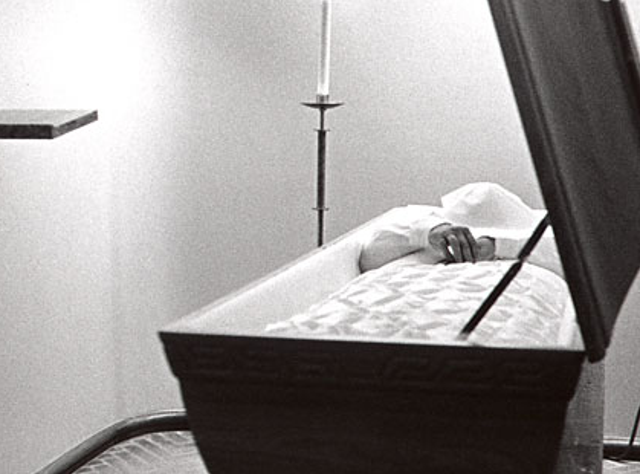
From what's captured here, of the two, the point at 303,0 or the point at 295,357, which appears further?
the point at 303,0

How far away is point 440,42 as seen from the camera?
5.45m

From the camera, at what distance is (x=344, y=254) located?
12.3ft

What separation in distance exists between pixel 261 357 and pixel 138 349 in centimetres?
341

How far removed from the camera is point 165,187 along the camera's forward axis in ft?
18.1

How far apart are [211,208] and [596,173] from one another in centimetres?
341

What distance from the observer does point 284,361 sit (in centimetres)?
214

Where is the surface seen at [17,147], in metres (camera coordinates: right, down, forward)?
(-1.00, -0.30, 4.43)

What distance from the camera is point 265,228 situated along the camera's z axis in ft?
18.3

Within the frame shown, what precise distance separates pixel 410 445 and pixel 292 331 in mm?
300

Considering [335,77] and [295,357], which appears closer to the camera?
[295,357]

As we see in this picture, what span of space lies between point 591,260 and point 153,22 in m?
3.65

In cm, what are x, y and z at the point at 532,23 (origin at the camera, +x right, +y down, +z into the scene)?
(33, -33, 208)

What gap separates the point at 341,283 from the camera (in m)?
3.59

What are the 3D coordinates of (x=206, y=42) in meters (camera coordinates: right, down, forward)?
(-0.46, -0.80, 5.48)

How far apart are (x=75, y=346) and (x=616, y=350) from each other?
7.08ft

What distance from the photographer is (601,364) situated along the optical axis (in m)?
3.85

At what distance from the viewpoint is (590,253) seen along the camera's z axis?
2056 millimetres

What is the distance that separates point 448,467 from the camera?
2155mm

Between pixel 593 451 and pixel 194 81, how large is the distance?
9.52 ft
